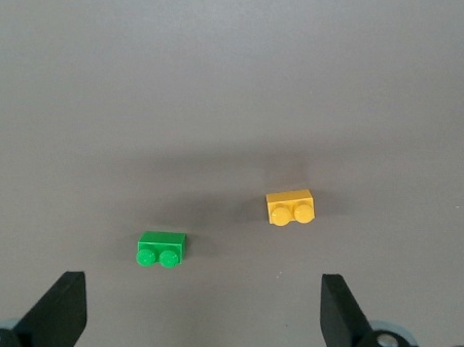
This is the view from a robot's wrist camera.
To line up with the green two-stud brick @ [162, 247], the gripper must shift left.
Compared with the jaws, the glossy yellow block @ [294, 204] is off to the right.
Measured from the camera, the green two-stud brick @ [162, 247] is 55.6 centimeters away.
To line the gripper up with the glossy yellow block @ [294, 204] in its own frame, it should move 9.7 centimeters to the right and 7.0 centimeters down.
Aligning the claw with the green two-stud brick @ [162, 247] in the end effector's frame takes 8.6 centimeters to the left and 13.4 centimeters down.
